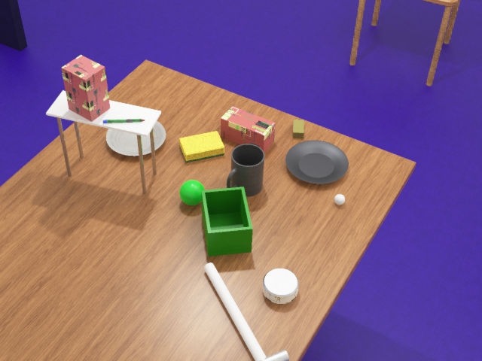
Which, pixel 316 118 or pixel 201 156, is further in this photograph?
pixel 316 118

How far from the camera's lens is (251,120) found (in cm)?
208.5

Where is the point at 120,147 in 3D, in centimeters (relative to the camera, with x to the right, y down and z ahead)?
(-34.1, -9.5, 208.8)

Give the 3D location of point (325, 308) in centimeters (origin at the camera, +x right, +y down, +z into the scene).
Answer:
(19.8, 29.9, 172.5)

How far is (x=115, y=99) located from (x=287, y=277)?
85.0cm

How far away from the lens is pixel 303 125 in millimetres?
2148

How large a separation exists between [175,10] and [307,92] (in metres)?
0.94

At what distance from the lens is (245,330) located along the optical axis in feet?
5.41

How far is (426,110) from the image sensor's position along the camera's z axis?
3.37 metres

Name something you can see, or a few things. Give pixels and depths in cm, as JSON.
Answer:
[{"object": "box", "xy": [86, 87], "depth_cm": 175.7}, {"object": "plate", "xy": [316, 162], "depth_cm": 206.9}]

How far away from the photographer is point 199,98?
7.417 feet

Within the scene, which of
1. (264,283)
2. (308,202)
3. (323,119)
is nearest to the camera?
(264,283)

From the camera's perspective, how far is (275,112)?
2.22 meters

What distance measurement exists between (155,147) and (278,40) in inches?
71.67

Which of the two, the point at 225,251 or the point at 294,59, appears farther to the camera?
the point at 294,59

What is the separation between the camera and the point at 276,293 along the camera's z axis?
5.608 feet

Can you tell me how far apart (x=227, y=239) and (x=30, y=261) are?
48.3 cm

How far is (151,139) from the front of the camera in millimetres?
1930
